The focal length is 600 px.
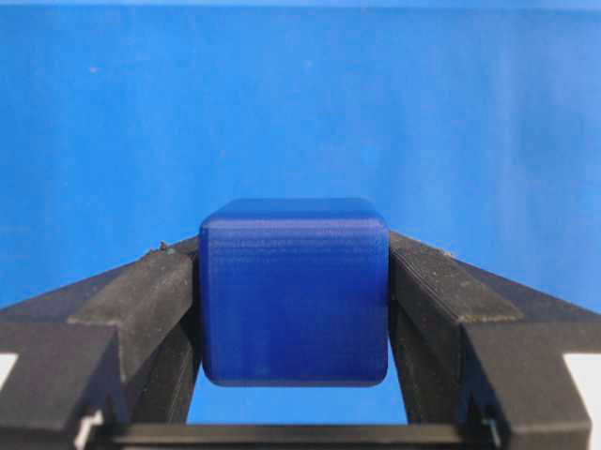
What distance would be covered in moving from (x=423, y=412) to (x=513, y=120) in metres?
0.282

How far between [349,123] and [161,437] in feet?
0.969

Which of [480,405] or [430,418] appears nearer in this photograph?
[480,405]

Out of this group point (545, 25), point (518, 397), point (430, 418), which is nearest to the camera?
point (518, 397)

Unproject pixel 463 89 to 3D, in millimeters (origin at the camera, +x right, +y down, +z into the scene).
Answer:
(104, -79, 360)

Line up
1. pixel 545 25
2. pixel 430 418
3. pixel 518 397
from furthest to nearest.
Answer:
pixel 545 25 → pixel 430 418 → pixel 518 397

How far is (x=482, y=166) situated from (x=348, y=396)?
0.166m

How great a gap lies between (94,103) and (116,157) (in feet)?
0.115

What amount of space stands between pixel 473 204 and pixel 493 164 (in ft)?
0.089

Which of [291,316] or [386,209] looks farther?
[386,209]

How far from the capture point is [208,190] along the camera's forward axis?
1.198ft

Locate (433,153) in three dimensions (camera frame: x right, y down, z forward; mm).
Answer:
(87, -41, 364)

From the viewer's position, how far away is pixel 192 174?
14.33 inches

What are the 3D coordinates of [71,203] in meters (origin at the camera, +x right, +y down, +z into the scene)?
(-0.134, -0.010, 0.365)

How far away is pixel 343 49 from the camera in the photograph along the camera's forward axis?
14.06 inches

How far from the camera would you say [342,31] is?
356 mm

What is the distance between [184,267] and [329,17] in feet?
0.880

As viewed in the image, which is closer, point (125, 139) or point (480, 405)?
point (480, 405)

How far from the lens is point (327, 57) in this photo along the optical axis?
358 mm

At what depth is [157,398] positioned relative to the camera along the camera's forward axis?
126mm

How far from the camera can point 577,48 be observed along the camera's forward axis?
0.358 metres

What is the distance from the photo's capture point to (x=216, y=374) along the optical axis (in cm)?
12.9

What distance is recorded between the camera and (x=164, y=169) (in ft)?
1.193
